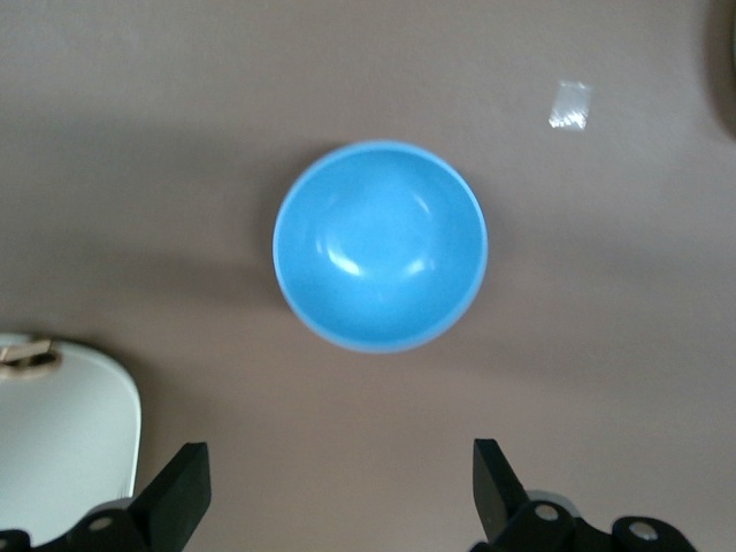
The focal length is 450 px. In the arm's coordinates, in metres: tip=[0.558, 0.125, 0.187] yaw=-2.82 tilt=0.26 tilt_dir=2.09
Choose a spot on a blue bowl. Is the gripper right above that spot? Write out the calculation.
Blue bowl: pixel (382, 238)
Going straight down, the gripper lands at: (343, 285)
Error right in the image ≈ 0.029 m
Error up in the image ≈ 0.031 m
Image right, in the arm's axes = (cos(yaw), sin(yaw)) = (cos(-2.82), sin(-2.82)) = (-0.949, -0.316)
Image up, in the arm's axes = (-sin(yaw), cos(yaw)) = (0.316, -0.949)
Move = error right · image right + error up · image up = 0.029 · (-0.949, -0.316) + 0.031 · (0.316, -0.949) = (-0.018, -0.039) m
Goal = tip + move = (0.558, 0.125) + (-0.018, -0.039) = (0.540, 0.086) m
Distance to move = √((-0.018)² + (-0.039)²) = 0.043 m
Lined up (within 0.02 m)? 0.043 ≥ 0.02, so no
